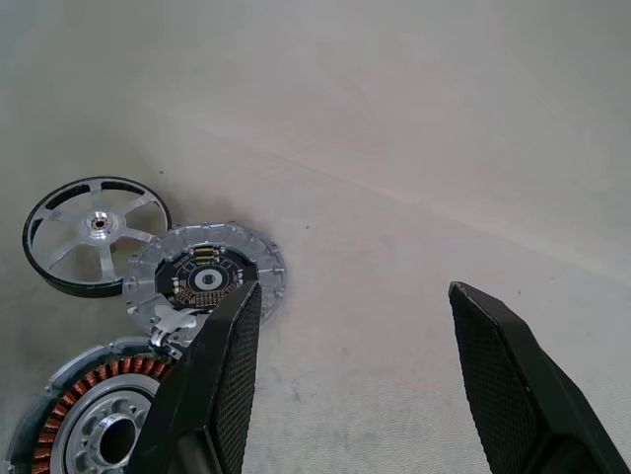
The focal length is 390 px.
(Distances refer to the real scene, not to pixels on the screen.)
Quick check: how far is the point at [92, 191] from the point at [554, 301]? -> Measured point to point, the point at [92, 191] and the point at [554, 301] are 0.291 m apart.
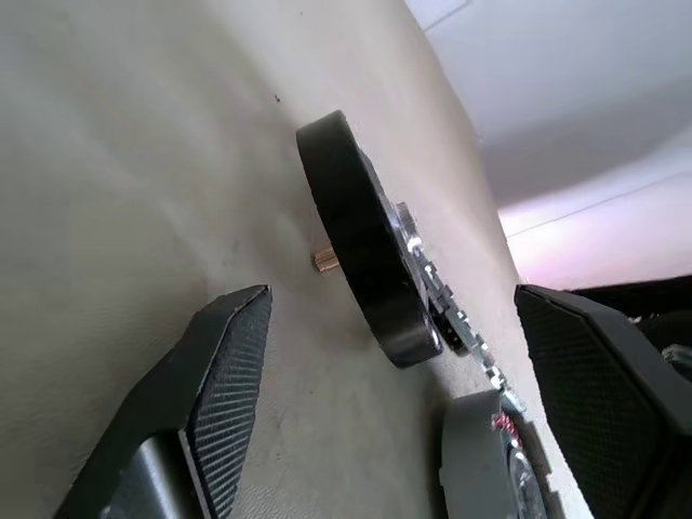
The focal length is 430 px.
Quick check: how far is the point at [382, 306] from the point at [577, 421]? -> Measured point to point, the point at [382, 306] and the point at [577, 421] are 0.046 m apart.
